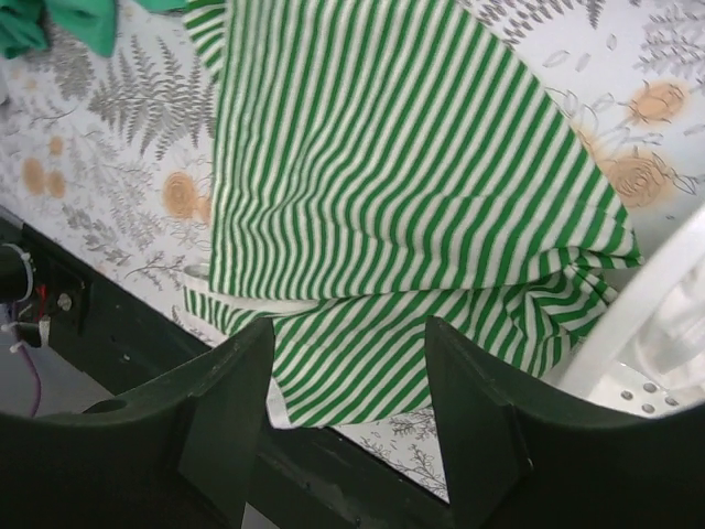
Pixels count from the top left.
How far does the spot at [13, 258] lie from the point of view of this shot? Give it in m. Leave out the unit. 0.455
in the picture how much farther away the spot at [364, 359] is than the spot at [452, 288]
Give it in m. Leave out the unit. 0.043
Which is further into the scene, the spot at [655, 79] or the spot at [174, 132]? spot at [174, 132]
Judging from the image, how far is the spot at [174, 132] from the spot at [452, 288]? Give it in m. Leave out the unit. 0.265
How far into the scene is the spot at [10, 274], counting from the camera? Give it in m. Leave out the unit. 0.448
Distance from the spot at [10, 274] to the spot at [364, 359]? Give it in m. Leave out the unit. 0.400
